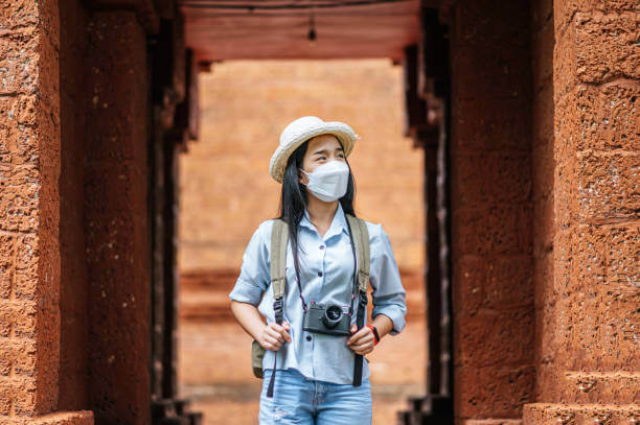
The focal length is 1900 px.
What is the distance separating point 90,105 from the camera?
11.7 meters

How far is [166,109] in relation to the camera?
15.8 m

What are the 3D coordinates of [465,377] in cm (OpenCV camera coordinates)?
(86, 98, 1126)

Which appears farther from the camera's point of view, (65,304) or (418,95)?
(418,95)

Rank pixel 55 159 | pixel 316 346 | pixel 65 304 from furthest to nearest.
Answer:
pixel 65 304 → pixel 55 159 → pixel 316 346

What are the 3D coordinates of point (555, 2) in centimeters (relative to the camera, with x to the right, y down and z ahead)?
(107, -95, 861)

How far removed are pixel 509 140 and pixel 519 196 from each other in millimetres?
371

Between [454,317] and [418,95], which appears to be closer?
[454,317]

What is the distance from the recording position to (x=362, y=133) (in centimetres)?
4195

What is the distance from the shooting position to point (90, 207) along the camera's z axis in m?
11.5

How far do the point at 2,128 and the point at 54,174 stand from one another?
17.9 inches

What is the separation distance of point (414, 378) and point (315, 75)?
1339 cm

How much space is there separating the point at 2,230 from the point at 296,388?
67.7 inches

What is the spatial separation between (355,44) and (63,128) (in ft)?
25.9

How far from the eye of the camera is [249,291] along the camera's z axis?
7802mm

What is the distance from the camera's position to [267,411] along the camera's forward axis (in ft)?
24.0

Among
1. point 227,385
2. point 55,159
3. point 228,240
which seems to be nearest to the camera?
point 55,159

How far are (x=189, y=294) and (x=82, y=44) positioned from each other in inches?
1089

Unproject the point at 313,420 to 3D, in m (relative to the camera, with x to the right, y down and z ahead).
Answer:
(-0.03, 0.81, 7.36)

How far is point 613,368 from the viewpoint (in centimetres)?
777

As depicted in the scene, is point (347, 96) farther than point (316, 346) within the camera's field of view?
Yes

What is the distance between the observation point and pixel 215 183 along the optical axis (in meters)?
41.2

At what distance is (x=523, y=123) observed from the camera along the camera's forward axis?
11533mm
